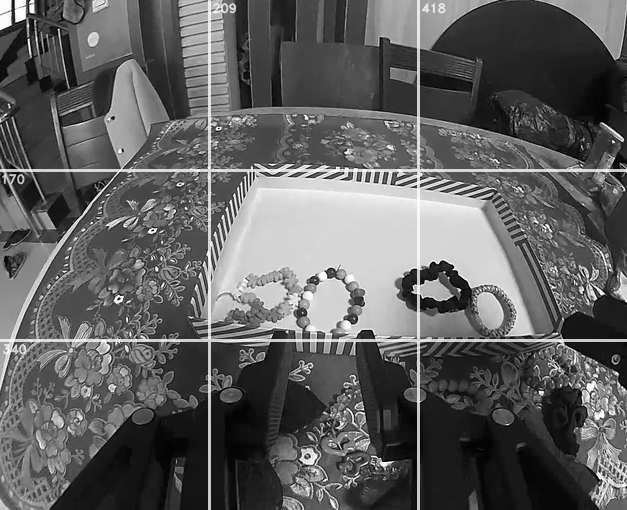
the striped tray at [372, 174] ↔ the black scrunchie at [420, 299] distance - 17.8 cm
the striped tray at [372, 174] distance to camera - 35.7 cm
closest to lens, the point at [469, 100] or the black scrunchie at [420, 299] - The black scrunchie at [420, 299]
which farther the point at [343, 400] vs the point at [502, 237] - The point at [502, 237]
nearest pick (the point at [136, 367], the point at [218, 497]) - The point at [218, 497]
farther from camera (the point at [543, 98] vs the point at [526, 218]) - The point at [543, 98]
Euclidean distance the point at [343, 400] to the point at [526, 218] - 38.6 cm
